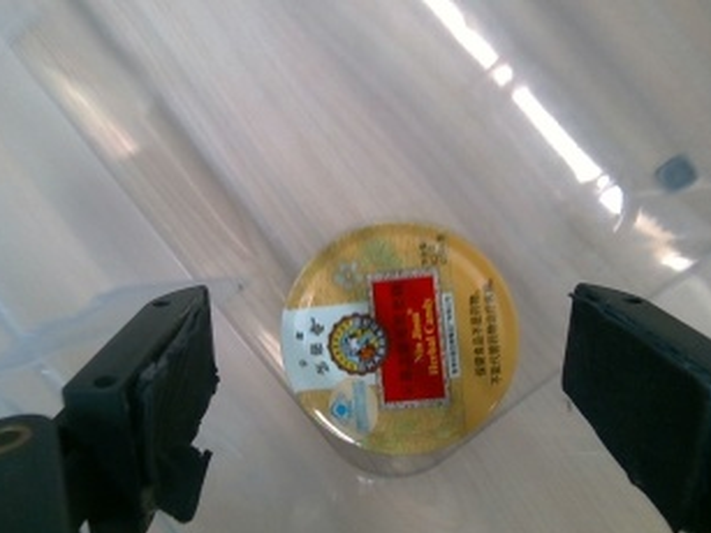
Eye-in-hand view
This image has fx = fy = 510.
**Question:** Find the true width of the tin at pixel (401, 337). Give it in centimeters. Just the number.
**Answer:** 6.8

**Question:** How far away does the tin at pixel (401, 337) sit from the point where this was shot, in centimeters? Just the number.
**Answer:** 14.6

